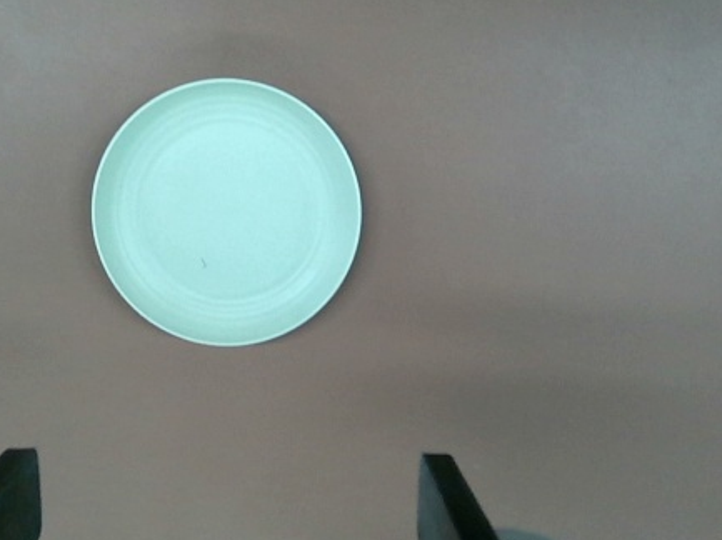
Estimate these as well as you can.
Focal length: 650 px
(1) In the wrist image, what vertical offset does the green plate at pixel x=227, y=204 have from the end effector's pointing axis (inches)? Use a full sentence.
Solution: In the gripper's frame, the green plate sits relative to its pointing line, up or down, at 1.5 in up.
(2) What's the approach-axis offset to the green plate from the fingertips (inches)? Use a full sentence.
Solution: Moving straight along its axis, the tool tip reaches the level of the green plate after 16.0 in.
(3) How far is the green plate displaced sideways from the gripper fingers (inches)? Use a full sentence.
Solution: The lateral offset of the green plate from the gripper fingertips is 1.1 in left.
